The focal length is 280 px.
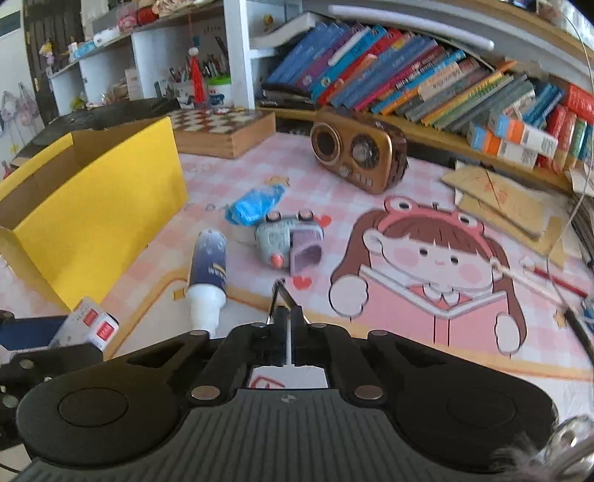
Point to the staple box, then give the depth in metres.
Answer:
[91, 324], 0.120 metres

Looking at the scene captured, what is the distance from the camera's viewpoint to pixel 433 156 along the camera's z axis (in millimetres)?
457

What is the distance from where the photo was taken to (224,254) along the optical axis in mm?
241

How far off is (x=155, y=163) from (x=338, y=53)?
410mm

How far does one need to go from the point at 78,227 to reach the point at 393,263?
0.964ft

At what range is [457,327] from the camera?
0.20m

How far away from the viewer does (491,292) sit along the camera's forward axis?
0.22 metres

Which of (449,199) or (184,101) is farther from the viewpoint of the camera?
(184,101)

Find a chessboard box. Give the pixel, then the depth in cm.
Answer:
[222, 129], 42.2 cm

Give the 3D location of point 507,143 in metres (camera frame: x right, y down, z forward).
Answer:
(0.394, -0.184, 0.353)

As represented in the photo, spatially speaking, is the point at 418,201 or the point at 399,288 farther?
the point at 418,201

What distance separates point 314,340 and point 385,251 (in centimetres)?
19.5

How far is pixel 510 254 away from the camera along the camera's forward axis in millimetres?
256

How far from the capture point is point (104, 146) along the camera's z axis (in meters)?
0.32

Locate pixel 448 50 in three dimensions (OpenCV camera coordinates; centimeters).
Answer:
(29.3, -35.4, 34.2)

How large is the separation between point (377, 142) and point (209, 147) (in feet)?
0.91

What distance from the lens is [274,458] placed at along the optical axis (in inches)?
1.49

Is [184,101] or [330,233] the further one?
[184,101]

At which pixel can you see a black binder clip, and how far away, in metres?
(280, 296), 0.232 metres

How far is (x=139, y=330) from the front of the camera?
0.21 m
